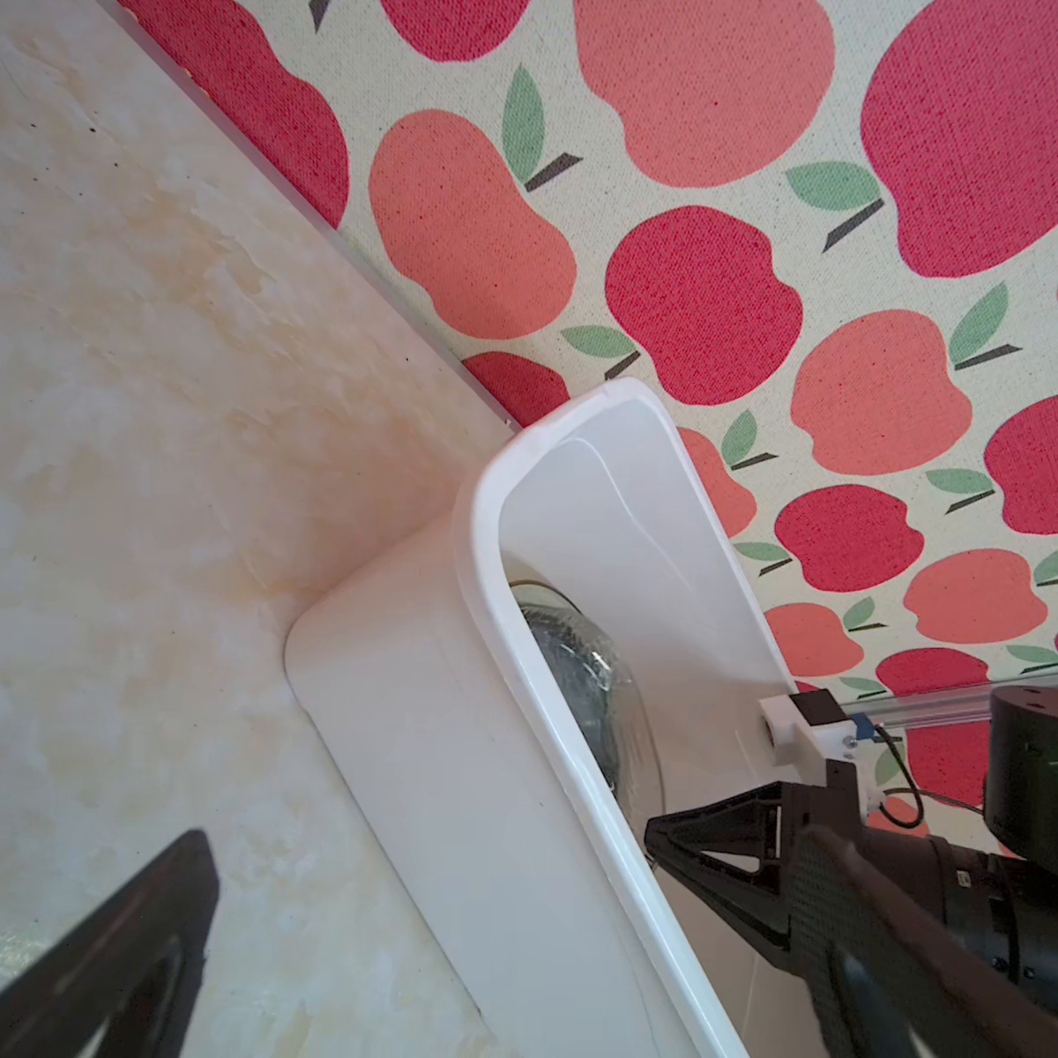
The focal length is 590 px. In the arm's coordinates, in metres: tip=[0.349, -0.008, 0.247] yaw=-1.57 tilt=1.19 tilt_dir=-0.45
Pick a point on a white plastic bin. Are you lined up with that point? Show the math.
White plastic bin: at (580, 945)
Where the gripper would land if lowered straight down: (63, 871)
Offset right in the image ≈ 0.172 m
Offset up in the image ≈ -0.026 m
Image right, in the arm's axes = (cos(yaw), sin(yaw)) = (cos(-1.57), sin(-1.57)) = (0.001, -1.000)
Image up, in the arm's axes = (-sin(yaw), cos(yaw)) = (1.000, 0.001)
Move = offset right · image right + offset up · image up = 0.172 · (0.001, -1.000) + (-0.026) · (1.000, 0.001) = (-0.026, -0.172) m
Goal = tip + move = (0.349, -0.008) + (-0.026, -0.172) = (0.323, -0.180) m
Length of the move = √((-0.026)² + (-0.172)²) = 0.174 m
Lined up (within 0.02 m)? 0.174 ≥ 0.02, so no
